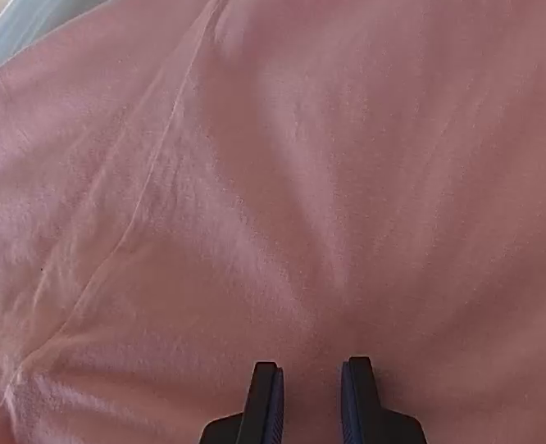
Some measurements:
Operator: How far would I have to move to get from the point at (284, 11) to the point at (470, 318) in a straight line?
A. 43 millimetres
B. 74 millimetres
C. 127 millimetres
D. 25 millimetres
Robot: C.
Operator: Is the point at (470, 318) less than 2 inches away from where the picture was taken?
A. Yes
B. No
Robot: B.
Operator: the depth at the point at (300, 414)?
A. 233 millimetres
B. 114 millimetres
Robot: B.
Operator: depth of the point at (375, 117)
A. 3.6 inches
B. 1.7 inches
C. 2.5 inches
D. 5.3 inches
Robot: D.
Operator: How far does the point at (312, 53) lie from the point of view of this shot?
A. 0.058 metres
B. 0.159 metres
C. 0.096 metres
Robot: B.
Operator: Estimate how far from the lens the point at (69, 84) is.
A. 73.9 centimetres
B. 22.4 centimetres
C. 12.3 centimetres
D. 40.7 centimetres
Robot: B.
